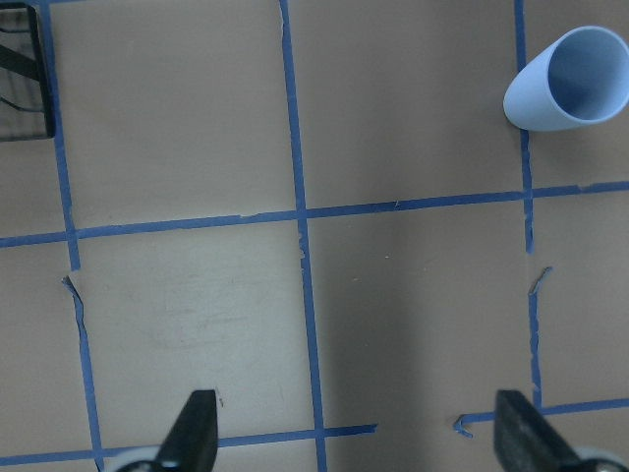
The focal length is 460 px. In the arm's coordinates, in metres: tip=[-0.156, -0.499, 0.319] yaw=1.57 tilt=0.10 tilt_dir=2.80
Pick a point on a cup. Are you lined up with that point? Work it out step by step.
Cup: at (573, 86)
Where the gripper would land: (322, 285)
Error right in the picture ≈ 0.247 m
Error up in the picture ≈ 0.194 m
Picture right, in the arm's axes = (cos(yaw), sin(yaw)) = (cos(1.57), sin(1.57)) = (0.001, 1.000)
Picture up, in the arm's axes = (-sin(yaw), cos(yaw)) = (-1.000, 0.001)
Move = error right × picture right + error up × picture up = 0.247 × (0.001, 1.000) + 0.194 × (-1.000, 0.001) = (-0.194, 0.247) m
Target = tip + move = (-0.156, -0.499) + (-0.194, 0.247) = (-0.350, -0.252) m
Length of the move = √((-0.194)² + 0.247²) = 0.314 m
Lined up (within 0.02 m)? 0.314 ≥ 0.02, so no
